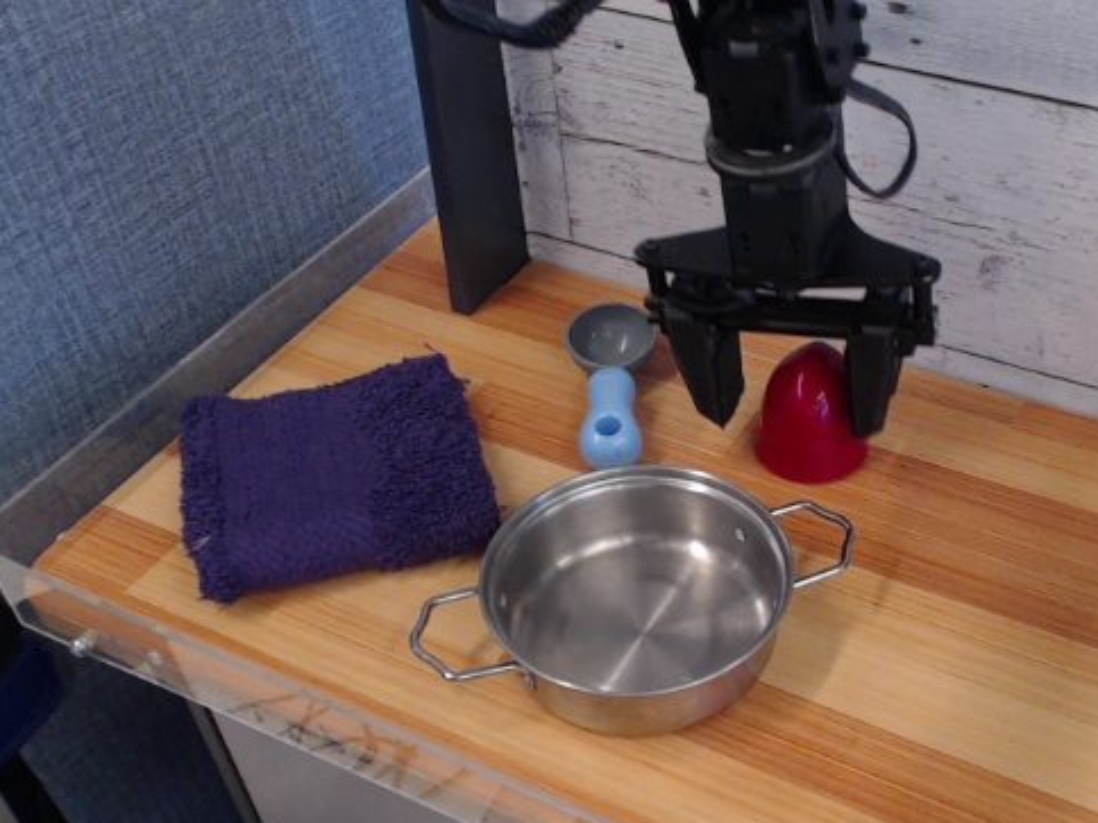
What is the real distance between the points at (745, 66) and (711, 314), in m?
0.098
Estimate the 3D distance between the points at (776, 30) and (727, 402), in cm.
14.5
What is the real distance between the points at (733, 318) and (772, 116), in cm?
8.5
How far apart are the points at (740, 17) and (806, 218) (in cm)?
6.2
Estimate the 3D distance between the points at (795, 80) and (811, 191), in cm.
3.8
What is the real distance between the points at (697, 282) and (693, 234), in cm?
1.6
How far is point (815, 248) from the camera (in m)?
0.433
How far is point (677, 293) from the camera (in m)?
0.469
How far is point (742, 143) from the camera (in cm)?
41.1
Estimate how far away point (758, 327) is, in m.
0.470
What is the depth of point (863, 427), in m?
0.478
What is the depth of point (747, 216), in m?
0.429
